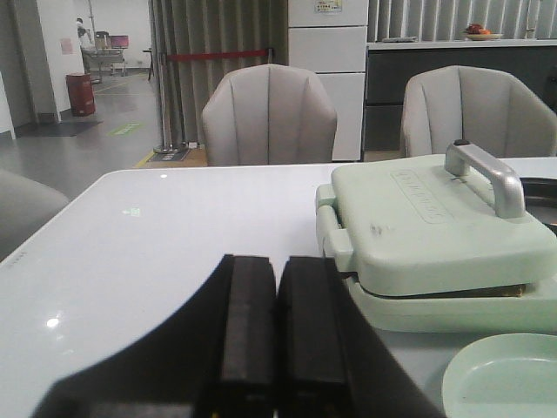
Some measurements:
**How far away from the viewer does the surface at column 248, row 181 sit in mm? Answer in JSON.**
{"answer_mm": 832}

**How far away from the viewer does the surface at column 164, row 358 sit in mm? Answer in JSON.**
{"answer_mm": 68}

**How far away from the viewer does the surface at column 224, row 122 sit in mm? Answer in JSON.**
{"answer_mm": 1536}

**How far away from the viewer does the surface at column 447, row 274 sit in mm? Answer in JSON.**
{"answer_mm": 347}

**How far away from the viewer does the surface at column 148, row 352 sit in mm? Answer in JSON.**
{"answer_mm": 69}

